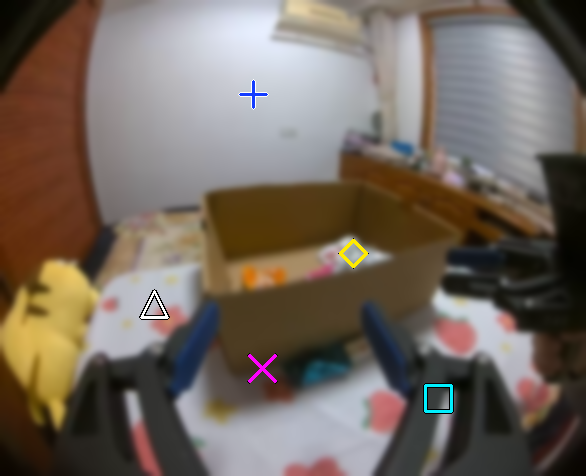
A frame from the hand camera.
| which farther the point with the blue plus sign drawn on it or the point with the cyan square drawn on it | The point with the blue plus sign drawn on it |
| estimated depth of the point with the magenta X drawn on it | 20.7cm |
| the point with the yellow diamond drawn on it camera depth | 32.0cm |
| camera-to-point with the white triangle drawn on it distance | 27.6cm |
